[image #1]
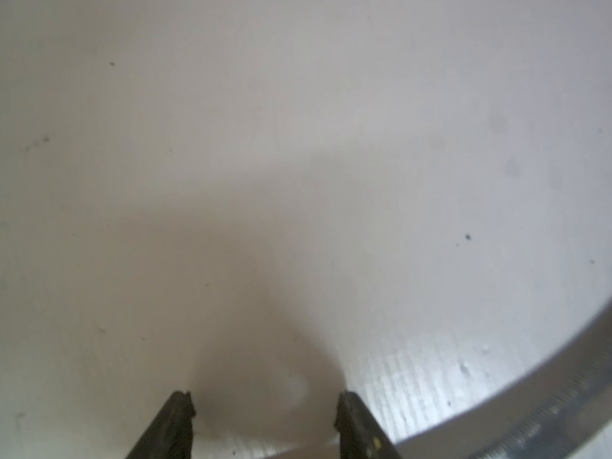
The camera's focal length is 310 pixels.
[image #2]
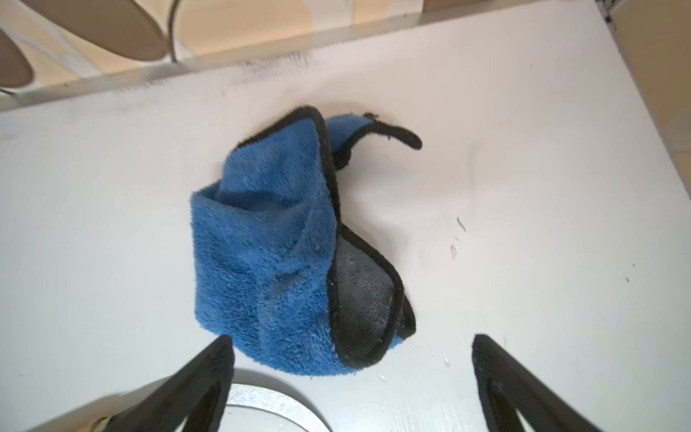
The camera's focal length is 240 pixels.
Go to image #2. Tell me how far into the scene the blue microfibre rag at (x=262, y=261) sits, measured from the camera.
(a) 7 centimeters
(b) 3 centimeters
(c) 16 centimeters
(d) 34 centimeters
(c) 16 centimeters
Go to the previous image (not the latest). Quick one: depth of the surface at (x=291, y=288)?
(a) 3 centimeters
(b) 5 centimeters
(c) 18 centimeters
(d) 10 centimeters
(d) 10 centimeters
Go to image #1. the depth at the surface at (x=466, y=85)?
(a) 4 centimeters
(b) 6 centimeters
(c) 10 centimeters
(c) 10 centimeters
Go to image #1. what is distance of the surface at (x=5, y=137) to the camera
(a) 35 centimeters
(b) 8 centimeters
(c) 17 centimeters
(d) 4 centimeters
(b) 8 centimeters
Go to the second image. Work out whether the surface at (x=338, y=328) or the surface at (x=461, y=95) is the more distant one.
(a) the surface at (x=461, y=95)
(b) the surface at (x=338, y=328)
(a) the surface at (x=461, y=95)
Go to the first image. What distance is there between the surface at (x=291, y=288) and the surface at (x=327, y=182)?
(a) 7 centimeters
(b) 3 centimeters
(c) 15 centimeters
(b) 3 centimeters
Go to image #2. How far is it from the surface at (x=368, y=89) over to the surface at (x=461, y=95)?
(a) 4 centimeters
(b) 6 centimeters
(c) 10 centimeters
(c) 10 centimeters
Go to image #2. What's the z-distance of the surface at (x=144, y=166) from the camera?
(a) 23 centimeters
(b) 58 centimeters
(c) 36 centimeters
(a) 23 centimeters
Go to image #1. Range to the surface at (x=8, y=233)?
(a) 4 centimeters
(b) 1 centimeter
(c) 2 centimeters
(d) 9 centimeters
(d) 9 centimeters
